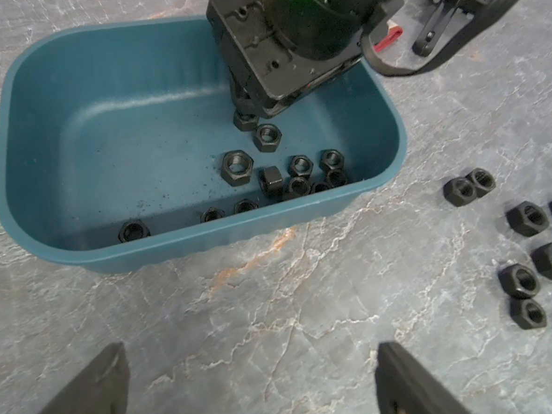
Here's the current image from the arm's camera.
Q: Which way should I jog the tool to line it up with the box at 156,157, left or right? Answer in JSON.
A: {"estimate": "left"}
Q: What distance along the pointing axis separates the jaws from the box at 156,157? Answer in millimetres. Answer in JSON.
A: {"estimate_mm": 171}
